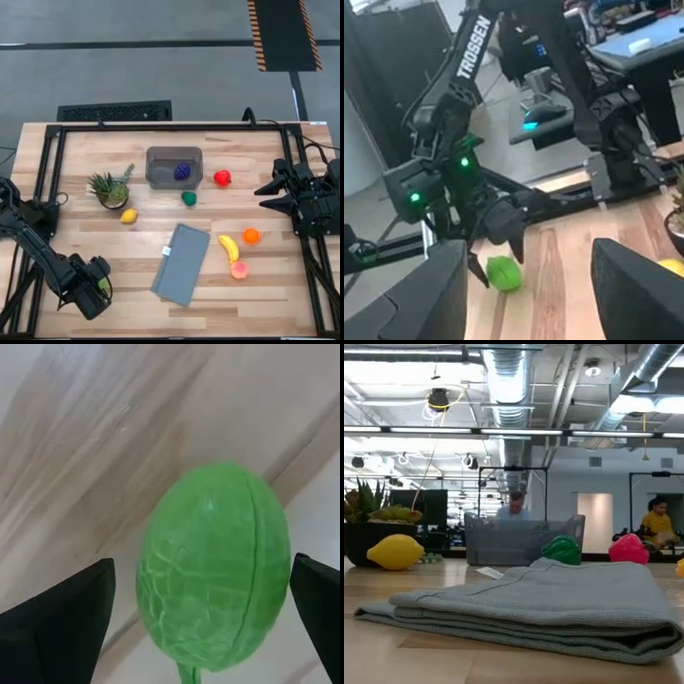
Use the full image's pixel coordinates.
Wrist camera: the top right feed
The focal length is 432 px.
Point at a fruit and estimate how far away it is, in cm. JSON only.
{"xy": [503, 273], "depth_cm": 63.8}
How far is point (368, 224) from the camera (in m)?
3.58
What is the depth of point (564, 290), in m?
0.60
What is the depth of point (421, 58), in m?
4.61
